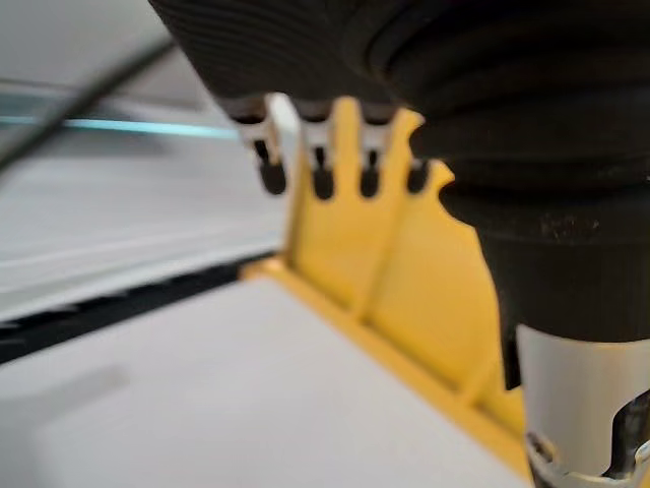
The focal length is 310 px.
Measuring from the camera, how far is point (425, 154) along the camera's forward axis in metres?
0.065

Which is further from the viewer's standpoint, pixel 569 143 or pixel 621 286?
pixel 621 286

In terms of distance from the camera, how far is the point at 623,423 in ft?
0.262

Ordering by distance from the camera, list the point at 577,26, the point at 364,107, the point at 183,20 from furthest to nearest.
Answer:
the point at 364,107 > the point at 183,20 > the point at 577,26

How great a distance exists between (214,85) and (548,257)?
0.100 meters

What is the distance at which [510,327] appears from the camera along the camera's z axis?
89 millimetres

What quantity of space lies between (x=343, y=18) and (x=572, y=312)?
8.5cm

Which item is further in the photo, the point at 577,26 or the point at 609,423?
the point at 609,423

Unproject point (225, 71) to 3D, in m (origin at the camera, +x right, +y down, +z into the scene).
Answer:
(-0.029, -0.049, 0.083)

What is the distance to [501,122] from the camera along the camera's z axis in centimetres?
4.8

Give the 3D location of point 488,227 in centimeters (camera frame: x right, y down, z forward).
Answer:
(3.0, -0.5, 6.1)

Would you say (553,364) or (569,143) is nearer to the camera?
(569,143)

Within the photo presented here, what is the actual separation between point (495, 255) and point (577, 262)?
0.72 inches

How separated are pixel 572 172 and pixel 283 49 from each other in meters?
0.066

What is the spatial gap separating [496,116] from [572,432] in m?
0.099

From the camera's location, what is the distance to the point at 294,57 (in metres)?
0.075

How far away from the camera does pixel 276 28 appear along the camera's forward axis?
0.067 meters

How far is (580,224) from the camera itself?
50 millimetres

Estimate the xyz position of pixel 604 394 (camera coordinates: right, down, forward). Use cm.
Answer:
(7.5, 3.9, 8.4)

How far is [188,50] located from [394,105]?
0.190ft

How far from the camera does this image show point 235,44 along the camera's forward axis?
73 mm

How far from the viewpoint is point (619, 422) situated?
0.080m

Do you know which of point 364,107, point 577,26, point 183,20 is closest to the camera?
point 577,26
